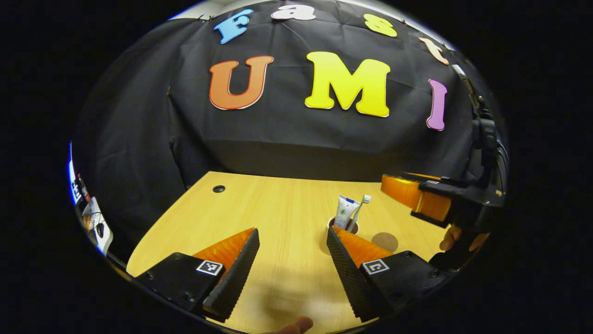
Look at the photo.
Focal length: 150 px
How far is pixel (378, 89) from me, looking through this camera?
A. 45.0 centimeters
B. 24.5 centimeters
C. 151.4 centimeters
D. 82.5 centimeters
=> A.
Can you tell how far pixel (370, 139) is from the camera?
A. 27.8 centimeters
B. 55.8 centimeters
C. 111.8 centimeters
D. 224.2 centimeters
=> B.
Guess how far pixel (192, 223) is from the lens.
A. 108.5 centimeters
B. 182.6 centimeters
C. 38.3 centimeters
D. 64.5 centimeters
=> C.
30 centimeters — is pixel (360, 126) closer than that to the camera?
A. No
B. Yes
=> A.
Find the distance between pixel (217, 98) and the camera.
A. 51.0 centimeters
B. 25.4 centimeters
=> A.
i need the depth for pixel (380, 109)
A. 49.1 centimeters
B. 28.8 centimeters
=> A.
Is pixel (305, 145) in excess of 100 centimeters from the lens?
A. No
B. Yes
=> A.
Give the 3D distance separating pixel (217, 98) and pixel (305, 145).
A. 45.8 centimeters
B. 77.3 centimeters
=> A.
